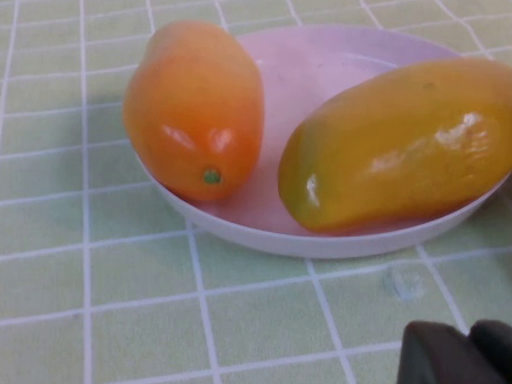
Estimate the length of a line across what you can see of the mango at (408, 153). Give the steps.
Actual size ≈ 6.5 cm
Edge pixels: (392, 70), (421, 218)
Size in pixels = √((421 − 392)² + (218 − 70)²) = 151 px
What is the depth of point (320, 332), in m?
0.27
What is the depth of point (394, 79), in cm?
29.0
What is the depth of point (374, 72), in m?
0.39
